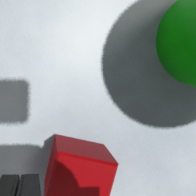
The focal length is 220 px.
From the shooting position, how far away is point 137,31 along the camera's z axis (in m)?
0.16

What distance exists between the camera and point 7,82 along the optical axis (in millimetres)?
145

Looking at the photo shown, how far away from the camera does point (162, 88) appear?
0.17 meters

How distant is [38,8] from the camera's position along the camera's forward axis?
0.14 m

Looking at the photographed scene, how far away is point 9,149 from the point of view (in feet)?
0.50

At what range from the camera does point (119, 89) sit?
16.3cm

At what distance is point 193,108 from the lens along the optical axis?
0.582ft
